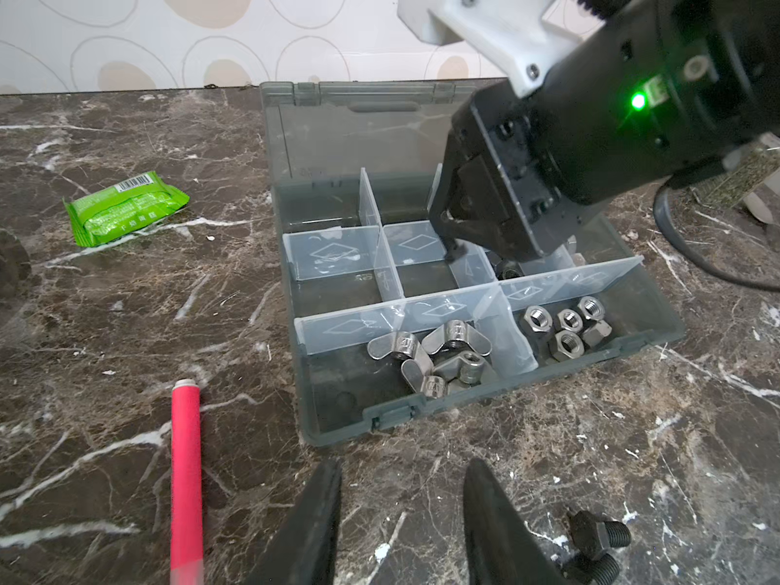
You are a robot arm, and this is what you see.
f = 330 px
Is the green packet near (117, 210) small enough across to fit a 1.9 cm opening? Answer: No
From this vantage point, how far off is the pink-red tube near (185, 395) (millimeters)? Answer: 214 mm
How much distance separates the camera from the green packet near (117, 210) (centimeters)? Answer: 26.9 cm
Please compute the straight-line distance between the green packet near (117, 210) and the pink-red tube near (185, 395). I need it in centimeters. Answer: 16.5 cm
